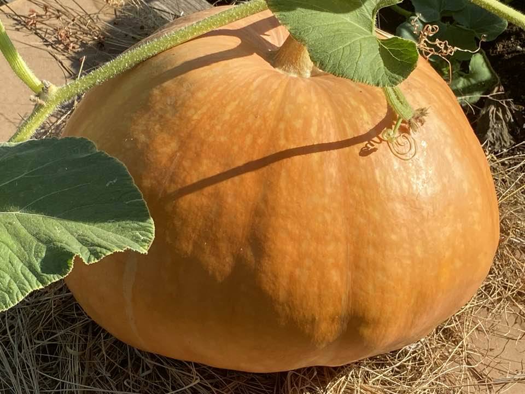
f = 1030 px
> Let me know the depth of the pumpkin stem located at (293, 59). (Unit: metres)
about 1.37 meters
> From the camera's point of view, is the spot at pixel (129, 150) or the spot at pixel (68, 229) farther away?
the spot at pixel (129, 150)
> Which one's nearer, the spot at pixel (168, 238) or the spot at pixel (513, 209)?
the spot at pixel (168, 238)
> From where this photo was taken, how far away is the large orange pumpkin located at (285, 209) (metres)?
about 1.27 meters
